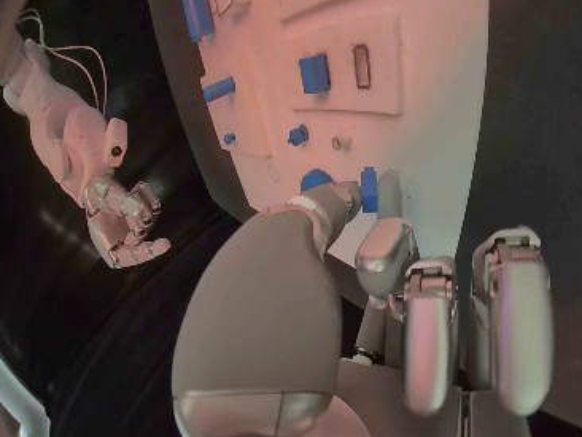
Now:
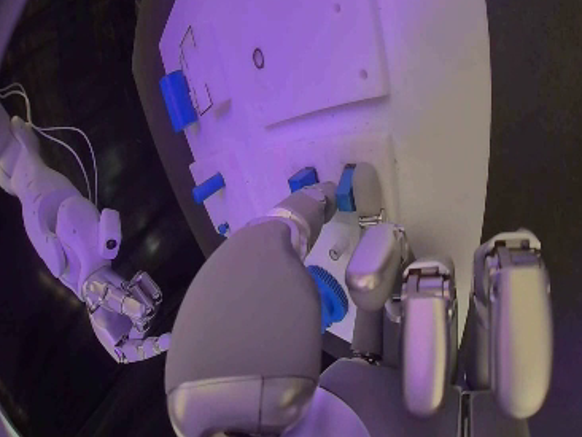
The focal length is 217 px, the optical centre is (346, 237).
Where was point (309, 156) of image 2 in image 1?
[321, 43]
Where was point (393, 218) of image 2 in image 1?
[396, 100]
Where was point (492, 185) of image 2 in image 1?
[492, 70]
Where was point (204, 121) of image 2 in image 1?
[220, 26]
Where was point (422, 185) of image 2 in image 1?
[426, 67]
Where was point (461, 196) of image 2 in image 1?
[463, 80]
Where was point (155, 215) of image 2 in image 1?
[160, 146]
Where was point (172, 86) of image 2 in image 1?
out of view
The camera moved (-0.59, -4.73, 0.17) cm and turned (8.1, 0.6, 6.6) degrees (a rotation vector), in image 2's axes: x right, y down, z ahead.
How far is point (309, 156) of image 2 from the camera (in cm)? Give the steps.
Same point in image 1: (321, 43)
Lens distortion: too large to triangulate
Estimated depth ≈ 14.9 cm
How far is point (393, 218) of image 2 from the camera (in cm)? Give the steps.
Same point in image 1: (396, 100)
Lens distortion: too large to triangulate
Estimated depth ≈ 14.0 cm
